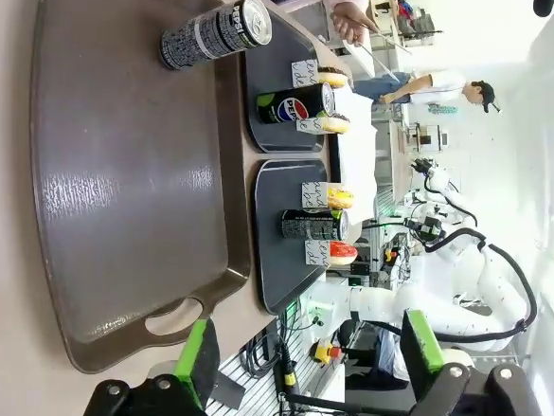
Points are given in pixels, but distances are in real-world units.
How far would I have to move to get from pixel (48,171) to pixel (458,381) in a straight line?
roughly 289 millimetres
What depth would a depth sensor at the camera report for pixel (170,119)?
roughly 357 millimetres
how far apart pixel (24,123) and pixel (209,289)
roughly 283 millimetres
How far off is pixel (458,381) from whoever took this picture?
roughly 79 millimetres
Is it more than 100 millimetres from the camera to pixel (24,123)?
yes
